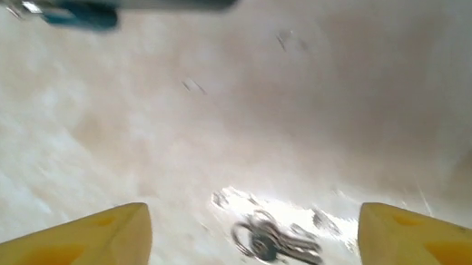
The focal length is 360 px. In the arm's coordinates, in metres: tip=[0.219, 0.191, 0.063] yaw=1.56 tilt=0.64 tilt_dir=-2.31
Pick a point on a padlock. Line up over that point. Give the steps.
Padlock: pixel (80, 14)
Going straight down, the gripper lands at: (320, 170)
Gap right in the picture ≈ -0.107 m
Gap up in the picture ≈ 0.067 m
Picture right, in the arm's axes = (cos(yaw), sin(yaw)) = (cos(1.56), sin(1.56)) = (0.011, 1.000)
Picture up, in the arm's axes = (-sin(yaw), cos(yaw)) = (-1.000, 0.011)
Move = gap right × picture right + gap up × picture up = -0.107 × (0.011, 1.000) + 0.067 × (-1.000, 0.011) = (-0.068, -0.106) m
New position = tip + move = (0.219, 0.191) + (-0.068, -0.106) = (0.151, 0.085) m
Length of the move = √((-0.068)² + (-0.106)²) = 0.126 m
Already lined up (within 0.02 m)? 0.126 ≥ 0.02, so no
